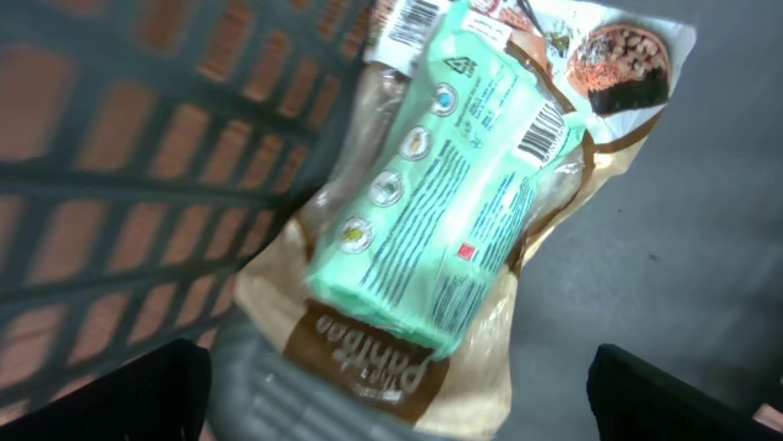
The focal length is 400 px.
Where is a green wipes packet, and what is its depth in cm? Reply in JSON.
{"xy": [417, 240], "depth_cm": 14.6}
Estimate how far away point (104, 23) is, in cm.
9.2
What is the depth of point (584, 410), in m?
0.196
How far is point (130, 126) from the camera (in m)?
0.111
